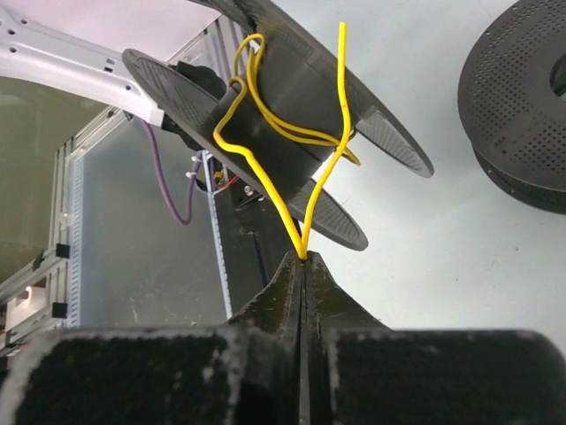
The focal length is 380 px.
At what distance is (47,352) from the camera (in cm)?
3.5

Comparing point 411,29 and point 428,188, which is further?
point 411,29

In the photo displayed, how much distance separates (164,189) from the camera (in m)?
0.634

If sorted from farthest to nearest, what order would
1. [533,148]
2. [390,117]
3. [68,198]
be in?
[68,198], [533,148], [390,117]

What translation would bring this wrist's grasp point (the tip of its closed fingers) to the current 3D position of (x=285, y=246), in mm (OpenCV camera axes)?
(-5, 25, 329)

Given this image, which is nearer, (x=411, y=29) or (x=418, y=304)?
(x=418, y=304)

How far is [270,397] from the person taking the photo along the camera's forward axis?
1.63 inches

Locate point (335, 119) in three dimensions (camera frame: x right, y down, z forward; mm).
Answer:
(32, -55, 224)

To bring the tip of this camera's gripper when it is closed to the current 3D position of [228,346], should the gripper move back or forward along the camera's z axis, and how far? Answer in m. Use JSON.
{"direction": "back", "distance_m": 0.115}

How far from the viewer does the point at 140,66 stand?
20.9cm

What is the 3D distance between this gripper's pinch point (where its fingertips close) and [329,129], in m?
0.104

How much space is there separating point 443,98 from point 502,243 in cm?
17.6

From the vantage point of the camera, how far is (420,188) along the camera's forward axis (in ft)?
1.323

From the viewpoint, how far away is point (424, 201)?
39.5cm

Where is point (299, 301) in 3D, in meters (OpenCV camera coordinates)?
(0.004, 0.022, 0.095)

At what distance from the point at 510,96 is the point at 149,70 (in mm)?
285

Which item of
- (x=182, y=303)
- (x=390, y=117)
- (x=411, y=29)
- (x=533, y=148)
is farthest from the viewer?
(x=182, y=303)

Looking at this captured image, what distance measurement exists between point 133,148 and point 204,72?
0.363 metres

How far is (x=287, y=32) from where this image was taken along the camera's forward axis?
176mm

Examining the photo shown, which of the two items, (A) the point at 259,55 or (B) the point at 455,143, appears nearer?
(A) the point at 259,55

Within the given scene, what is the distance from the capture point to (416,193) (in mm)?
404

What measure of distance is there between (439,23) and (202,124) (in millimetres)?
390

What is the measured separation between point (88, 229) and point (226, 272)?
0.394m

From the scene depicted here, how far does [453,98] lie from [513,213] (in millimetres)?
147

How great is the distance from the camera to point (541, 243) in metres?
0.322

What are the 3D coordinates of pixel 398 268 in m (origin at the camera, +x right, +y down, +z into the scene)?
(0.121, 0.059, 0.391)

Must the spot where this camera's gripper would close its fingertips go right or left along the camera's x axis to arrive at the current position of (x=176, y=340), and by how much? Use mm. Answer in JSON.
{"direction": "left", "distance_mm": 18}
